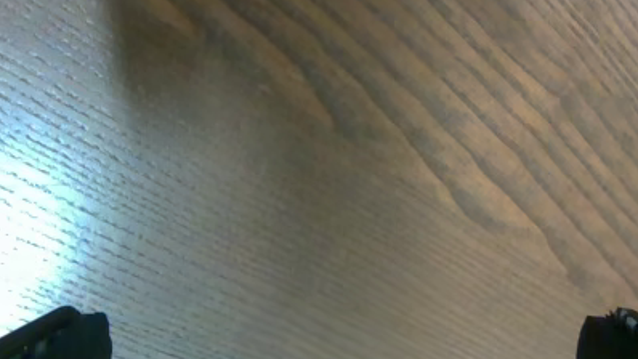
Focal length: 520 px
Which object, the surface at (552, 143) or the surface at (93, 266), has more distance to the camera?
The surface at (552, 143)
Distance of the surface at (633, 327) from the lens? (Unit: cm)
8.3 centimeters
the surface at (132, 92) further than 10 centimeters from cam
Yes
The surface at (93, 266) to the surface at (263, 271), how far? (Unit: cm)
6.4 centimeters
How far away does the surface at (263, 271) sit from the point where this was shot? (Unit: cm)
21.8 centimeters
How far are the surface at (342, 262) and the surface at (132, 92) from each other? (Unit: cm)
11.0 centimeters
